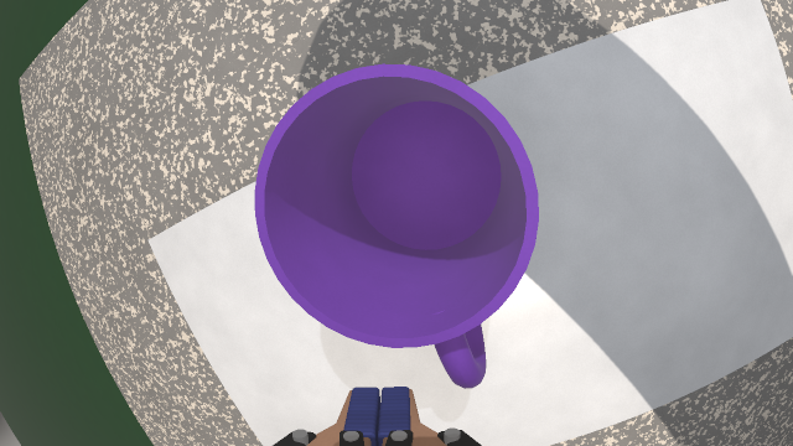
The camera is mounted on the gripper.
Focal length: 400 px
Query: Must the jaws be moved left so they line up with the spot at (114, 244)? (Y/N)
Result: Y
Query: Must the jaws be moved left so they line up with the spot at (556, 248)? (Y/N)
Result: N
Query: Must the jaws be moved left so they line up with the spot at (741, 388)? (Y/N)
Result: N
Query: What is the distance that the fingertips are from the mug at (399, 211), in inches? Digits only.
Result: 3.5
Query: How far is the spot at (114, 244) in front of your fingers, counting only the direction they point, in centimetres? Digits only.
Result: 9.7
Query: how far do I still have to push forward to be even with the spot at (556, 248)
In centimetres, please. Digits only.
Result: 4.8
